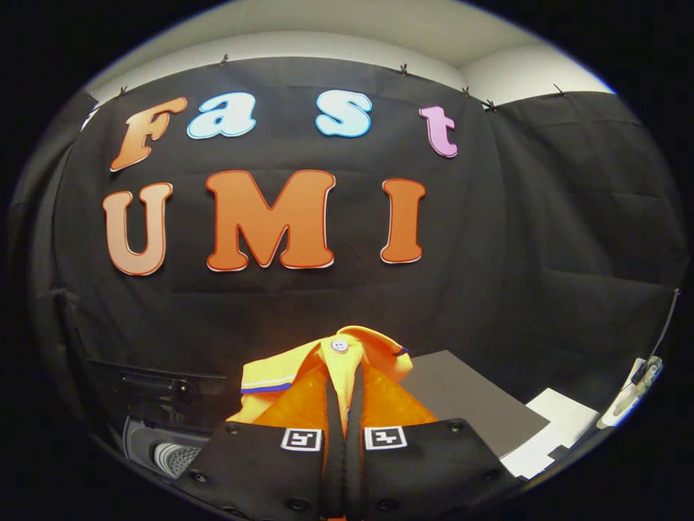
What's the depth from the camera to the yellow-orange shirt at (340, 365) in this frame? Somewhere near 4.8 inches.
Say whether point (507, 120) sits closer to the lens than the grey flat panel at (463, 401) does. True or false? false
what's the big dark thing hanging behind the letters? A black cloth backdrop
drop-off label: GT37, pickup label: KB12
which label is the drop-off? The drop-off label is GT37.
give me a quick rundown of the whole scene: A fisheye view looks past a black and orange gripper toward a yellow-orange garment in front of it. Behind that is a black cloth backdrop with colourful cutout letters spelling "Fast UMI". A dark grey flat panel and some white pieces are off to the right.
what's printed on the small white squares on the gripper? Each has a black square marker with a blocky white pattern inside, like a fiducial tag.
